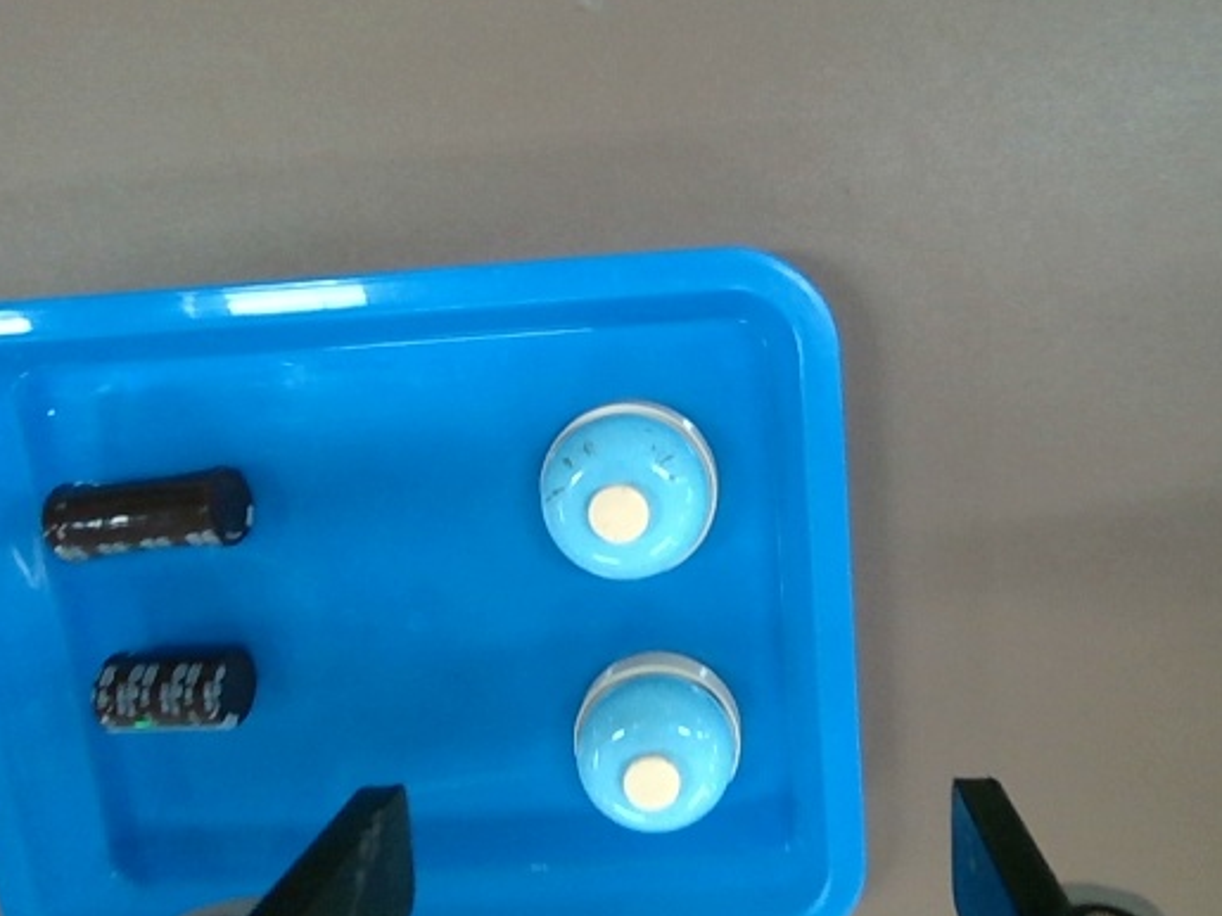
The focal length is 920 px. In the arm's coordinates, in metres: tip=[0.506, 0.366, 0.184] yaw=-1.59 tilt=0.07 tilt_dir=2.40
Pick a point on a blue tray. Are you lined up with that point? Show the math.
Blue tray: at (421, 632)
Where the gripper would land: (731, 537)
Error right in the image ≈ -0.121 m
Error up in the image ≈ -0.037 m
Image right, in the arm's axes = (cos(yaw), sin(yaw)) = (cos(-1.59), sin(-1.59)) = (-0.019, -1.000)
Image up, in the arm's axes = (-sin(yaw), cos(yaw)) = (1.000, -0.019)
Move = error right * image right + error up * image up = -0.121 * (-0.019, -1.000) + (-0.037) * (1.000, -0.019) = (-0.035, 0.122) m
Target = tip + move = (0.506, 0.366) + (-0.035, 0.122) = (0.471, 0.488) m
Length of the move = sqrt((-0.035)^2 + 0.122^2) = 0.127 m
Lined up (within 0.02 m)? 0.127 >= 0.02, so no
